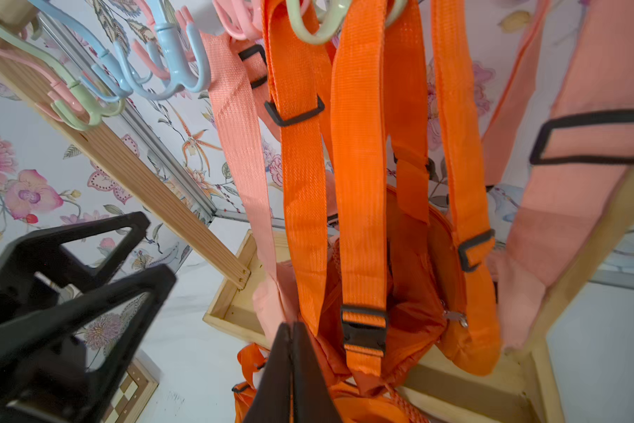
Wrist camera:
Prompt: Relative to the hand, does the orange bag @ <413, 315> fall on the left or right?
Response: Right

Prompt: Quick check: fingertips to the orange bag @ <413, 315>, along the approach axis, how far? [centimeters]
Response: 17.6 cm

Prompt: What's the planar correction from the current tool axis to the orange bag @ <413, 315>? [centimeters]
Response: Right: 17.6 cm and down: 19.9 cm

